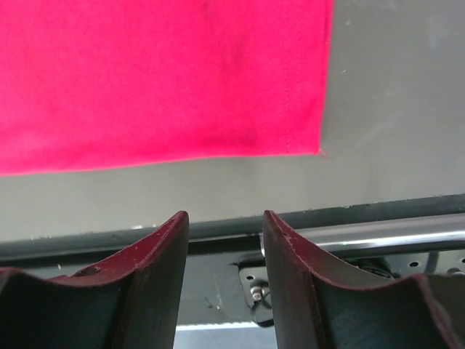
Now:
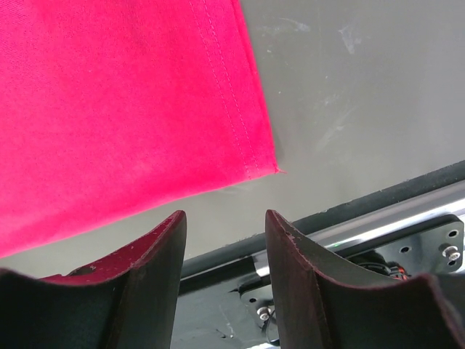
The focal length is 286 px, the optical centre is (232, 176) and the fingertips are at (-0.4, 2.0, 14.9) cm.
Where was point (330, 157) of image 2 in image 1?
[373, 152]
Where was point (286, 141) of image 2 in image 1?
[335, 124]
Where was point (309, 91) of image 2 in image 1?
[374, 78]
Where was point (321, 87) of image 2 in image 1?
[388, 76]
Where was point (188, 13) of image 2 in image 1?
out of view
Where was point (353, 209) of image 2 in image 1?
[373, 212]
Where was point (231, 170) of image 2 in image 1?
[271, 140]
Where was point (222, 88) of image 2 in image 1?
[289, 51]
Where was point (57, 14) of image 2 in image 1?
out of view
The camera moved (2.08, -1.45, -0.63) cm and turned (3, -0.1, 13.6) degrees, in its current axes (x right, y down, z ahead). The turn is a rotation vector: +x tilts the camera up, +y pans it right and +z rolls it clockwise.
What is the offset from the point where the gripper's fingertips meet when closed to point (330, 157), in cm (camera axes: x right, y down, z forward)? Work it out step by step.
In image 1: (373, 152)
Lens distortion: small
Corrected for the turn = (373, 152) rotated by (-3, 0.1, -13.6) degrees = (365, 135)
Shift in x = 365 - 330 = 35 px
Pixels from centre = 365 - 232 = 133 px
Depth = (focal length * move right - pixels from centre * move ahead) / shift = (286 * 2.08 - 133 * (-0.63)) / 35 = (594.88 - (-83.79)) / 35 = 678.67 / 35 = 19.4 cm
Right of the camera = (x - centre x) * depth / focal length = (330 - 232) * 19.4 / 286 = 6.6 cm
Down from the camera = (y - centre y) * depth / focal length = (157 - 176) * 19.4 / 286 = -1.3 cm
From the fingertips = (right, down, depth) - fingertips = (6.6, -1.3, 19.4) - (-0.4, 2.0, 14.9) = (7.0, -3.3, 4.5) cm
Would the fingertips close on that exact spot? no
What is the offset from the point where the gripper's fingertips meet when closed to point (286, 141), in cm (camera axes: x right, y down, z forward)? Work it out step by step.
In image 1: (335, 124)
Lens distortion: small
Corrected for the turn = (335, 124) rotated by (-3, 0.1, -13.6) degrees = (321, 117)
Shift in x = 321 - 286 = 35 px
Pixels from centre = 321 - 232 = 89 px
Depth = (focal length * move right - pixels from centre * move ahead) / shift = (286 * 2.08 - 89 * (-0.63)) / 35 = (594.88 - (-56.07)) / 35 = 650.95 / 35 = 18.6 cm
Right of the camera = (x - centre x) * depth / focal length = (286 - 232) * 18.6 / 286 = 3.5 cm
Down from the camera = (y - centre y) * depth / focal length = (141 - 176) * 18.6 / 286 = -2.3 cm
From the fingertips = (right, down, depth) - fingertips = (3.5, -2.3, 18.6) - (-0.4, 2.0, 14.9) = (3.9, -4.3, 3.7) cm
Would the fingertips close on that exact spot? no
